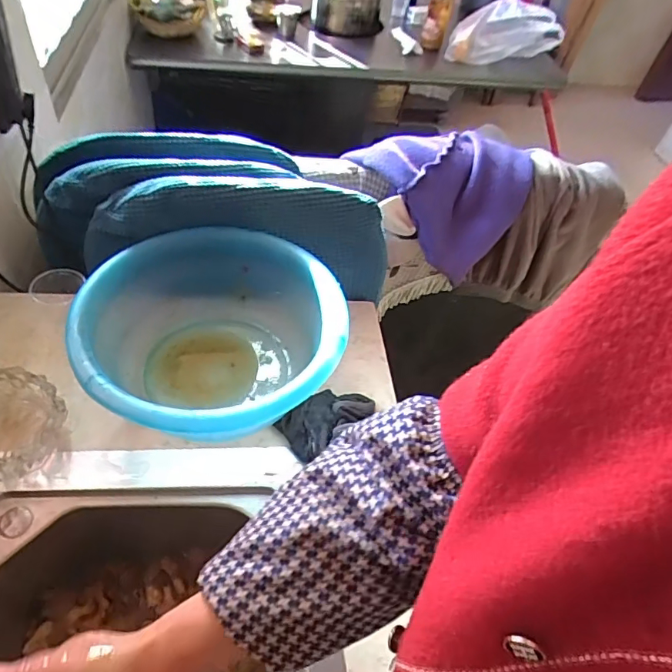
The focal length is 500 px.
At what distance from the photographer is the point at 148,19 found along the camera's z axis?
1739 mm

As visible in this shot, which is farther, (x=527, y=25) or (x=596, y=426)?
(x=527, y=25)

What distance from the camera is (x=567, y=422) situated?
8.82 inches

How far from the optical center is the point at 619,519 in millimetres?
200

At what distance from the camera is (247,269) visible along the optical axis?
26.90 inches

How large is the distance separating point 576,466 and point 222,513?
0.432 metres

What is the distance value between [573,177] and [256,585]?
2.835 feet

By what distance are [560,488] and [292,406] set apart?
30.7 centimetres

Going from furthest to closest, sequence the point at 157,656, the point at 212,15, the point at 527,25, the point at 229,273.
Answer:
the point at 212,15
the point at 527,25
the point at 229,273
the point at 157,656

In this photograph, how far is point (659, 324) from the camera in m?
0.205

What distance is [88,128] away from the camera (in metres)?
1.400

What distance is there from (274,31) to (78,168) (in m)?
1.560

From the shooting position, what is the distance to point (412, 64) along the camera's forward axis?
1.822m

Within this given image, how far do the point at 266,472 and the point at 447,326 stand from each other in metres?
0.697

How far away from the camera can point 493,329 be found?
1.200 meters

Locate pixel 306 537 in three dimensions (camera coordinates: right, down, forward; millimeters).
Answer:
(-21, 133, 318)

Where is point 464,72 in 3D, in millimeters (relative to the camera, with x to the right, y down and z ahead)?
(427, -902, 1848)

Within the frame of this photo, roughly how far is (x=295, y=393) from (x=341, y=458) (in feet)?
0.496

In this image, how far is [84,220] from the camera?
0.677 metres

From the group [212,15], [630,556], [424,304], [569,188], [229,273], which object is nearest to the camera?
[630,556]

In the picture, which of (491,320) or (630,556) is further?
(491,320)

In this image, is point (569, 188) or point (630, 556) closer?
point (630, 556)

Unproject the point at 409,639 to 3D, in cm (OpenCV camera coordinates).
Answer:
(3.9, 17.0, 27.4)
